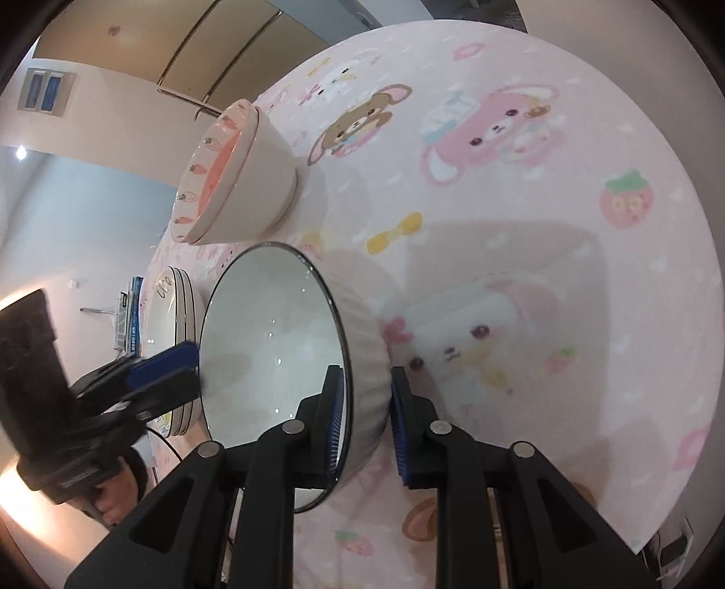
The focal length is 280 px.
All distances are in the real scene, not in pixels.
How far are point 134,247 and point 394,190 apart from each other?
326.7 centimetres

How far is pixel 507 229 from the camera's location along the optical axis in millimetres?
107

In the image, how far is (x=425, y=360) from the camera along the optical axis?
0.406 ft

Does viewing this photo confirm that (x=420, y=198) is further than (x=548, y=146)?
Yes

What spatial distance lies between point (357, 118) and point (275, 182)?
8.0cm

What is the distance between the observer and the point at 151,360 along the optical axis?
0.136 meters

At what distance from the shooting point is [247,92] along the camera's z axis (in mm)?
857

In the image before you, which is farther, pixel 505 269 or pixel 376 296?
pixel 376 296

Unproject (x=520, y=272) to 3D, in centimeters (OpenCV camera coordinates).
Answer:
(6.6, -1.2, 10.2)

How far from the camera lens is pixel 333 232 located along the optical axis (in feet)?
0.564

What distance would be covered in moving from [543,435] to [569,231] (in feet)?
0.277

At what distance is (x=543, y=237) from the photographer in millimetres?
97

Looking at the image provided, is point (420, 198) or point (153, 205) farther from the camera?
point (153, 205)

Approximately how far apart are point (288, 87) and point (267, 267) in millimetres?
296

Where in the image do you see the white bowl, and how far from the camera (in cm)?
(276, 363), 15.1 cm

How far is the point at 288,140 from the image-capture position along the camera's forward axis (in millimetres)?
231

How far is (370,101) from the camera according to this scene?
0.171m

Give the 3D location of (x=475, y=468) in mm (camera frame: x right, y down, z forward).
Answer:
(30, 43, 59)
